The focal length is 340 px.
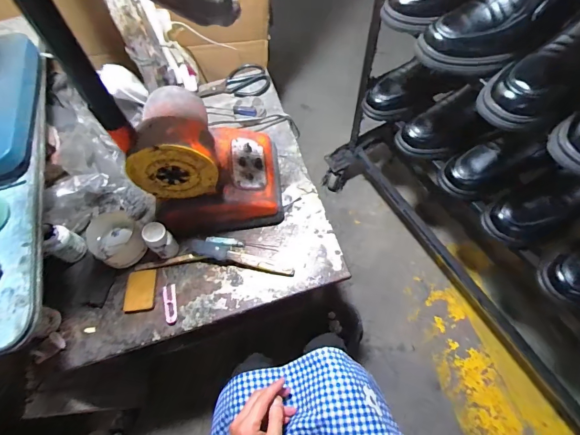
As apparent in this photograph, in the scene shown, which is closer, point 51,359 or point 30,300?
point 30,300

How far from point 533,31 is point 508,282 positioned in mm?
641

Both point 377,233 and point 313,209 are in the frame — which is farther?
point 377,233

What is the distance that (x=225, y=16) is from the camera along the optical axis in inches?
15.39

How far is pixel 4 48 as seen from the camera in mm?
531

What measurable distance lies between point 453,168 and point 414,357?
1.669 ft

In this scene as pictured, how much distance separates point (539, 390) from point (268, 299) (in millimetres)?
751

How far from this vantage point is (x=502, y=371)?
88.5 cm

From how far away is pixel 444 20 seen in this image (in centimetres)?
50.5

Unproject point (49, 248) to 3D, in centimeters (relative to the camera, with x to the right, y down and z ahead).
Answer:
(-40.7, 5.2, 57.4)

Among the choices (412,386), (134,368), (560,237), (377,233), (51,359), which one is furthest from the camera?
(377,233)

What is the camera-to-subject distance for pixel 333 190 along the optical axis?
1104 millimetres

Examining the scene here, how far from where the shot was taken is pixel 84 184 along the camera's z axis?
0.619m

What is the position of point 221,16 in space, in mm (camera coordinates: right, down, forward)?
(-79, -230, 389)

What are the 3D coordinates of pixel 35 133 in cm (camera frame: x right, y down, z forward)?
(-38.8, -12.8, 51.7)

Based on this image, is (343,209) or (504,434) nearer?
(504,434)

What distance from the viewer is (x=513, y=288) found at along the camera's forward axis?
900 millimetres

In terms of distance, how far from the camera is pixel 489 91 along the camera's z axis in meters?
0.488

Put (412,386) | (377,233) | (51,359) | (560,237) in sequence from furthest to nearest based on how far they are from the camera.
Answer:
(377,233)
(412,386)
(560,237)
(51,359)

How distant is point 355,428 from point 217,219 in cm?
38.9

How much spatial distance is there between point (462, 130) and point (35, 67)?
893 mm

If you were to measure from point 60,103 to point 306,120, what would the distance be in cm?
105.5

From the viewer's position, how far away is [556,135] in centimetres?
45.5
